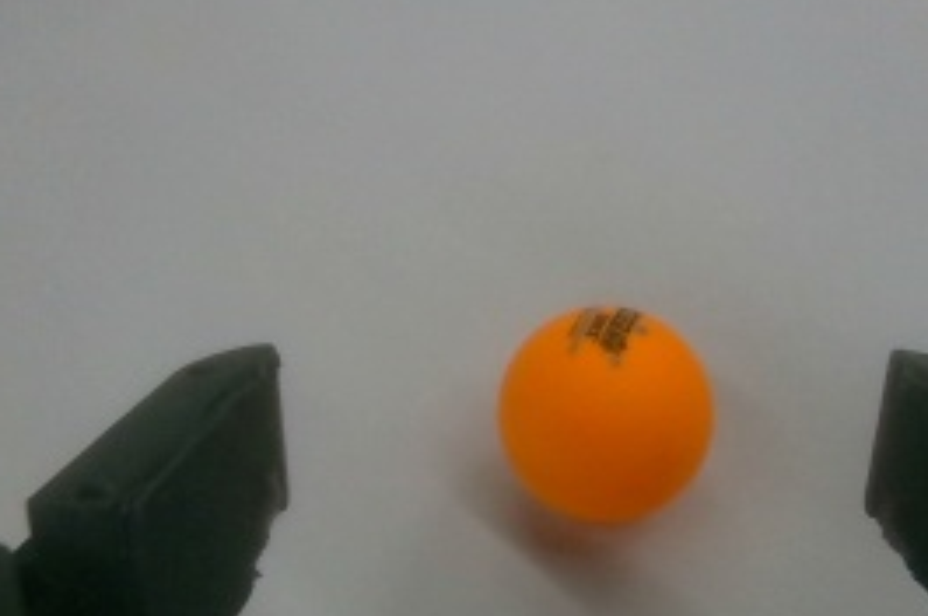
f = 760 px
the ball grip opening	3.9 cm
the ball z-depth	12.9 cm
